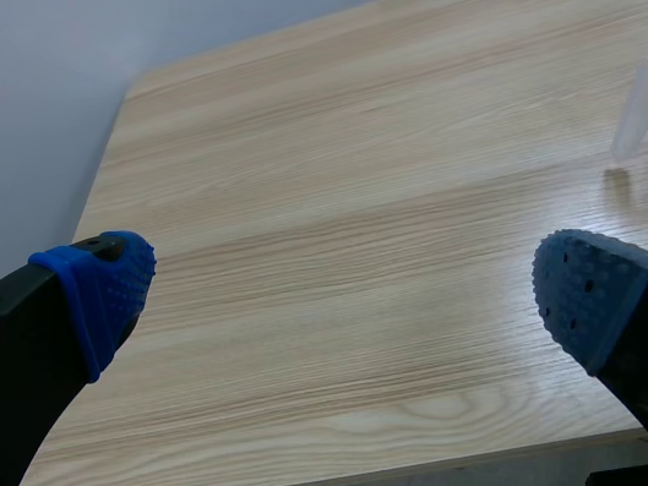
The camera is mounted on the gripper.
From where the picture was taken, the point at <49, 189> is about 0.606 m away.
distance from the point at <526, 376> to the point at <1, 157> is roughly 0.593 m
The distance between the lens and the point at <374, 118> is 0.482 m.
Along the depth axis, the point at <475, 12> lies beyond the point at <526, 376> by 0.283 m.
